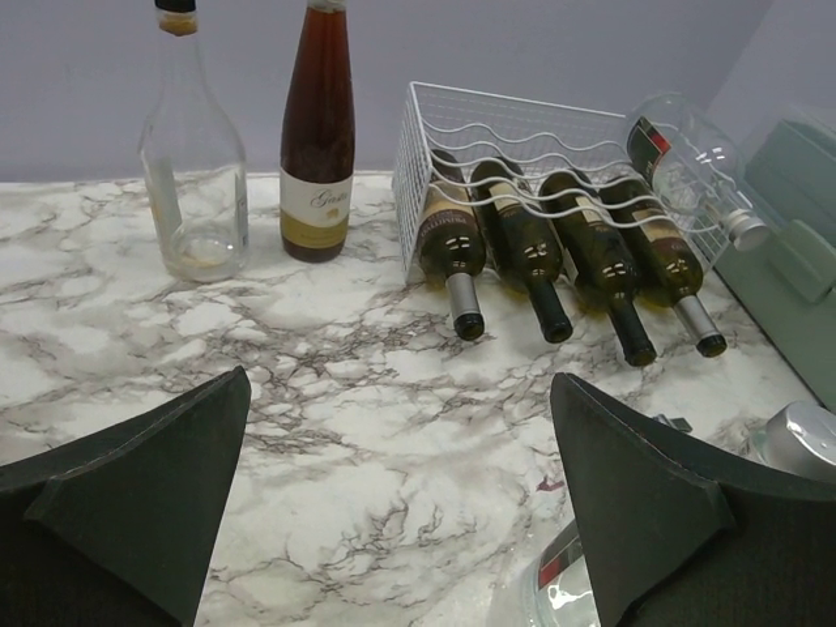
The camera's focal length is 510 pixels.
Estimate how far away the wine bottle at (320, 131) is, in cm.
48.8
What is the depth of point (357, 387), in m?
0.471
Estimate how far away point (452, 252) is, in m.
0.535
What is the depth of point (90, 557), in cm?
7.8
